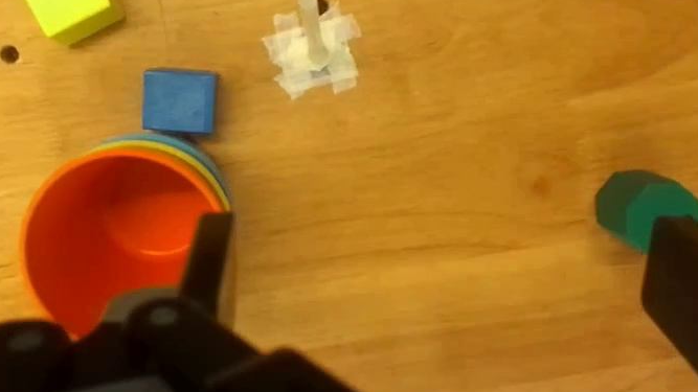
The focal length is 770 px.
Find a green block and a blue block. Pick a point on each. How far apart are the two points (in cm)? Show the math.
Green block: at (642, 197), depth ≈ 37.5 cm
Blue block: at (177, 90), depth ≈ 36.6 cm
Difference across the image ≈ 23.1 cm
Depth difference = 37.5 - 36.6 = 0.9 cm
Distance = √(difference across the image² + depth difference²) = √(23.1² + 0.9²) = 23.1 cm
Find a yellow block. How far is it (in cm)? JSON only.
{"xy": [74, 6], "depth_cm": 35.9}
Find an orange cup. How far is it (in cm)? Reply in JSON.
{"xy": [116, 207], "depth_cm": 38.1}
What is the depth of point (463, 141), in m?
0.406
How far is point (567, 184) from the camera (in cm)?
41.1
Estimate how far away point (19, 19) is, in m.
0.388
